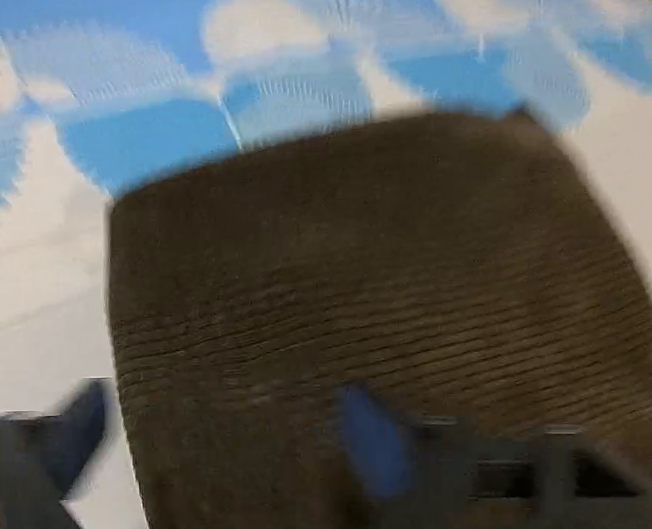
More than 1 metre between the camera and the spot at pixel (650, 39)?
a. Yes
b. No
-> b. No
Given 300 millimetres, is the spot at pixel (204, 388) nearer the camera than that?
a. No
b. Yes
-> b. Yes
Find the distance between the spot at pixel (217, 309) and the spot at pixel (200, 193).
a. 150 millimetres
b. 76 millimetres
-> b. 76 millimetres
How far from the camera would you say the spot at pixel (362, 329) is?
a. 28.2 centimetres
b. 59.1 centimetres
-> a. 28.2 centimetres
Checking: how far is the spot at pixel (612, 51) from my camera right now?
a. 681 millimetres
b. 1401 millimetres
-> a. 681 millimetres
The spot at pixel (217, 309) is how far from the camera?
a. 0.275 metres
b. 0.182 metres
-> a. 0.275 metres
